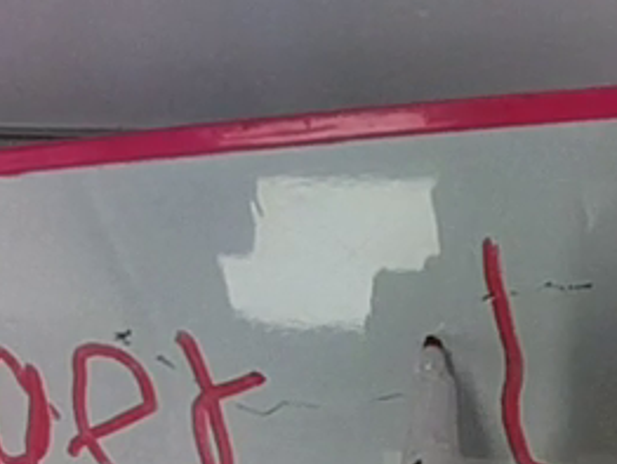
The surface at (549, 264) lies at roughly 0.14 m from the camera.
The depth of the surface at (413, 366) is 0.15 m.
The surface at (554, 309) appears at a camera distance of 0.14 m.
